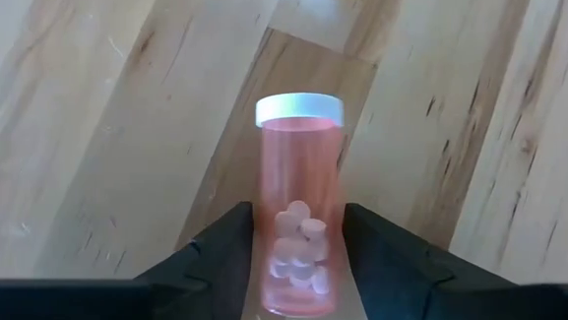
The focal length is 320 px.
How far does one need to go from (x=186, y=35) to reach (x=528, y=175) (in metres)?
0.125

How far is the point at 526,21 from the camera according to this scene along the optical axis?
0.366 feet

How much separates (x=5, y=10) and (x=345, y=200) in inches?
5.43

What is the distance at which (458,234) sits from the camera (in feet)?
0.342

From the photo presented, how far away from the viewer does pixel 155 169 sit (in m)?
0.106

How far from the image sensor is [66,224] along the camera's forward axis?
0.104 metres

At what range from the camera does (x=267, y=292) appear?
9.0 cm

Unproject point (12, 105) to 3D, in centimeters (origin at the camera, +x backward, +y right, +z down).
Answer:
(-10.8, -9.5, -1.9)

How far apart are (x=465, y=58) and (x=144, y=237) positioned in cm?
12.4

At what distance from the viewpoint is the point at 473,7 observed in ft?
0.368

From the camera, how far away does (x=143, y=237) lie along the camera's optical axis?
0.104 meters

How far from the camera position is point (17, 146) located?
10.7 cm

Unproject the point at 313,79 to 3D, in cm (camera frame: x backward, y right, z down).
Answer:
(-10.9, 1.0, -2.7)

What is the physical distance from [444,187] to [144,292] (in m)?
0.099

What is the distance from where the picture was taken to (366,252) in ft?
0.284

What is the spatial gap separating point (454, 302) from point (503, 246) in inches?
2.64

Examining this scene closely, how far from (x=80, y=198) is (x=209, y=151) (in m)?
0.047

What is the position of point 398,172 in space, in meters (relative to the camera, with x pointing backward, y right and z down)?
(-0.106, 0.038, 0.004)
